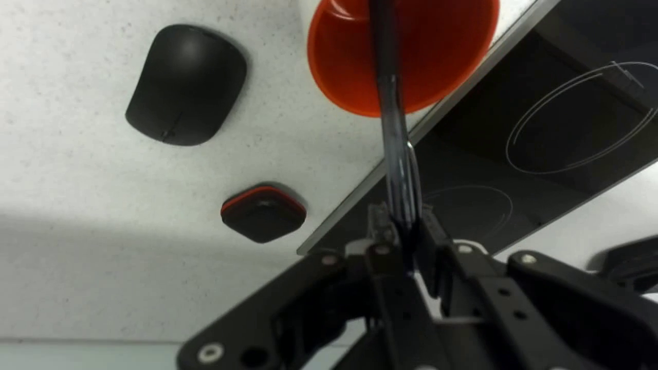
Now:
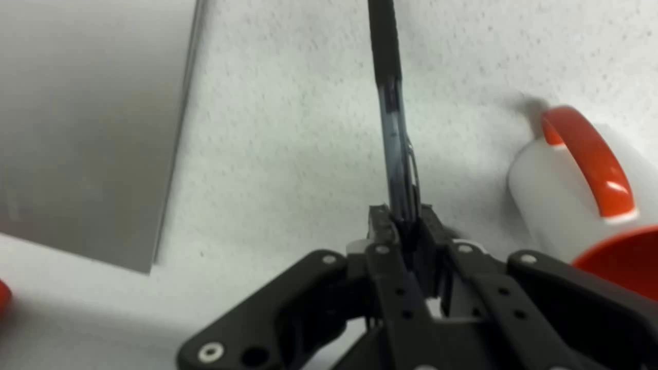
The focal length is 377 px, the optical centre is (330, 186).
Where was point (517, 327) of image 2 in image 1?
on the gripper
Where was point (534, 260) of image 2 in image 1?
on the gripper
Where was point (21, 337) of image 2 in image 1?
out of view
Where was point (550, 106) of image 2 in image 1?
out of view
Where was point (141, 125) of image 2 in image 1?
out of view
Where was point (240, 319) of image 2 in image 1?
on the gripper
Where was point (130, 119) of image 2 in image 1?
out of view
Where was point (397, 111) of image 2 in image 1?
moved
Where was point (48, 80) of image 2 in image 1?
out of view
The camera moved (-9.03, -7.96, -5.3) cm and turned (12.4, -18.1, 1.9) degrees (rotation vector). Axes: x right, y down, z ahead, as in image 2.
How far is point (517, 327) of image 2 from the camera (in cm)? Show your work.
Same point in image 1: it moves with the camera, so can't triangulate
Depth by eye ≈ 8.4 cm
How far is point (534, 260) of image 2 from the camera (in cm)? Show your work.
Same point in image 1: it moves with the camera, so can't triangulate
Depth by eye ≈ 11.8 cm
